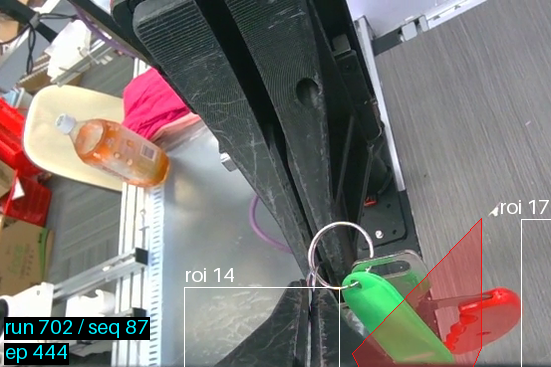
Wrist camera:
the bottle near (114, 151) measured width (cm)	8.7
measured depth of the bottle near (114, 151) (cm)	75.2
